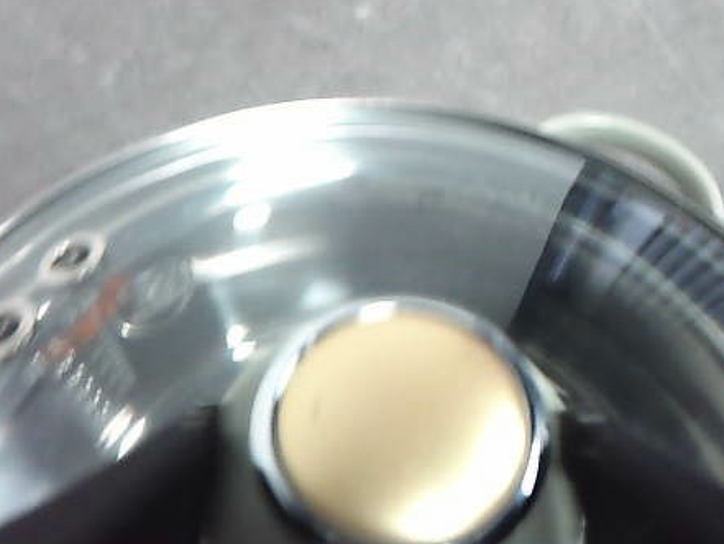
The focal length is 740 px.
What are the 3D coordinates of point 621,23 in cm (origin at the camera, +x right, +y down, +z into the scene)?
(15.6, -15.0, 44.5)

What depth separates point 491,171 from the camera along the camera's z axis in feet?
0.71

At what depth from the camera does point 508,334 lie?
21.8 centimetres

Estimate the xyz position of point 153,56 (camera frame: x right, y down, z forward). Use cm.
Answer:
(-11.8, -12.2, 42.8)

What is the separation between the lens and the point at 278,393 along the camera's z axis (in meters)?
0.12

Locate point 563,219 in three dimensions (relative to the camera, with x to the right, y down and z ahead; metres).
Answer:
(0.058, -0.015, 0.211)

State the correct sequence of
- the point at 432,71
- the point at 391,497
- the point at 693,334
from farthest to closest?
1. the point at 432,71
2. the point at 693,334
3. the point at 391,497

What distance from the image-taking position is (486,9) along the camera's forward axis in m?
0.45

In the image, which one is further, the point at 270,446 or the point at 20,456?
the point at 20,456

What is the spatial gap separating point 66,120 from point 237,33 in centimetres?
10.8

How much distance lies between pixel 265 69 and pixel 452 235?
0.24 meters

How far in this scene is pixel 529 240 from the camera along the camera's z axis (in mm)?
214

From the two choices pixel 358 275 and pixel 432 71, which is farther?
pixel 432 71

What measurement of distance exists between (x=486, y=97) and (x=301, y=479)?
0.34m

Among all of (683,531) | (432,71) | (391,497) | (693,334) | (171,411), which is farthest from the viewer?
(432,71)

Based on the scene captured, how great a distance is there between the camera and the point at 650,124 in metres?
0.40

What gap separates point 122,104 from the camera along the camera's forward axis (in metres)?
0.41

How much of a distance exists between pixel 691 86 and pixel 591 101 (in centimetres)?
6.1

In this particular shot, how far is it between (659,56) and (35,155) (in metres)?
0.35

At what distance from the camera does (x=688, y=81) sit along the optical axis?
420 millimetres

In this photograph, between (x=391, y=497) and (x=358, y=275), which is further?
(x=358, y=275)

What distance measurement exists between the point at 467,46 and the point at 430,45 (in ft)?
0.07

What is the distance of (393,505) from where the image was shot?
109 mm
